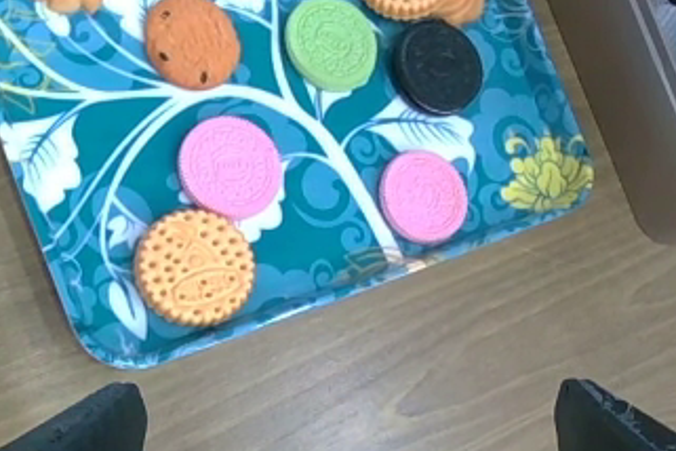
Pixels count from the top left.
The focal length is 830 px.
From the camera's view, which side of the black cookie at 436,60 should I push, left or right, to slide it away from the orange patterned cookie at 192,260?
Left.
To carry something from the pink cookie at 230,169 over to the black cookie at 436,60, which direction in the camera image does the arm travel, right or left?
Right.
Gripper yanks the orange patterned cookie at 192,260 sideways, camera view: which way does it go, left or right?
Right.
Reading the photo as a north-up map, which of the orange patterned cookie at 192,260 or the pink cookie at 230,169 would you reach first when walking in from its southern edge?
The orange patterned cookie.
